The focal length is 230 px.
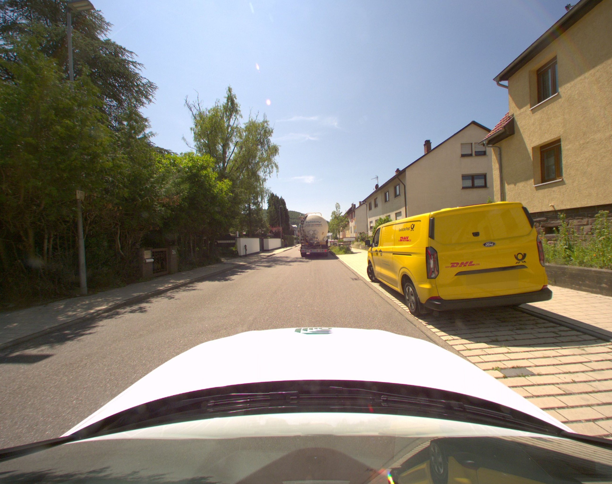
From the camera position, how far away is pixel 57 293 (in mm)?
6089

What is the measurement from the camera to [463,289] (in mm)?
3635

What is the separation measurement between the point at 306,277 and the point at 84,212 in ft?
23.9

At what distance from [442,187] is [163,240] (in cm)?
2164

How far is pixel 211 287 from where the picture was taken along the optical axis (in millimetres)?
7756

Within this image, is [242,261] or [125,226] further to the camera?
[242,261]

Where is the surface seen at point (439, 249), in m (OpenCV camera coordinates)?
(2.11, 0.14, 3.73)

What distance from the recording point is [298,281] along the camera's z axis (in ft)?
28.5

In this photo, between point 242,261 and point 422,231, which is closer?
point 422,231

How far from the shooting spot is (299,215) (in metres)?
19.2

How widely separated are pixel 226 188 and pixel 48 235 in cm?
834

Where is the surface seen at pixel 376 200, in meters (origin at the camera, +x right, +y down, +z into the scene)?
(9.12, -5.54, 31.77)

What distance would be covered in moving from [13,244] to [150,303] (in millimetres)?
4154

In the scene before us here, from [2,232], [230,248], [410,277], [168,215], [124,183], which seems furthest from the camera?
[230,248]

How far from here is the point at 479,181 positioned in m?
20.6

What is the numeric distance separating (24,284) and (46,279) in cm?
66

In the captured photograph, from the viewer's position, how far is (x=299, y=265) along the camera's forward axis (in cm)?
1408

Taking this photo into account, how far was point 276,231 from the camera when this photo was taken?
45.3 m

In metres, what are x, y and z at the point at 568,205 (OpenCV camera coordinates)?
(8.42, -1.14, 7.48)

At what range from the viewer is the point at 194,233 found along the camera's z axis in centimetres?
1343

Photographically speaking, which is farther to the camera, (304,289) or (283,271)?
(283,271)

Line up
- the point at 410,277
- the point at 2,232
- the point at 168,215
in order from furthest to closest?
the point at 168,215 > the point at 2,232 > the point at 410,277

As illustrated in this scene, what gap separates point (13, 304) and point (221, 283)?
4919 mm
